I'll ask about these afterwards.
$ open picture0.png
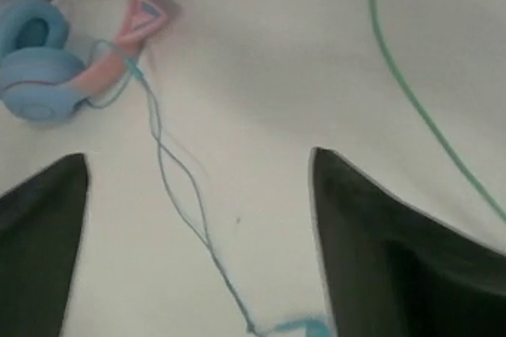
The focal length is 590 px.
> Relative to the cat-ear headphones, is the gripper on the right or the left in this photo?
right
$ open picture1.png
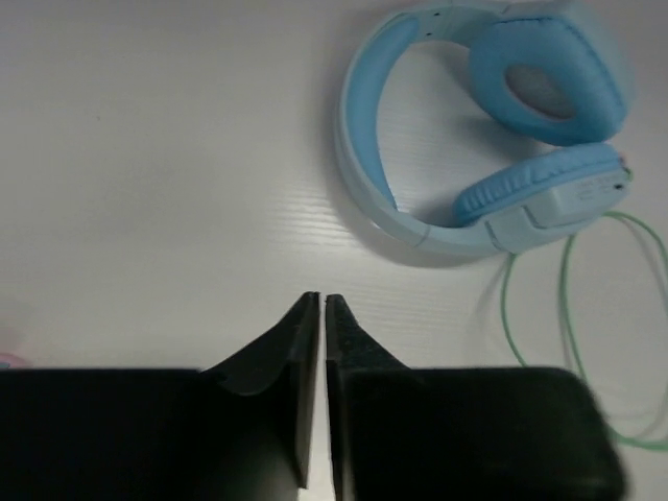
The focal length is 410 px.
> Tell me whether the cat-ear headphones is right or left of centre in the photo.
right
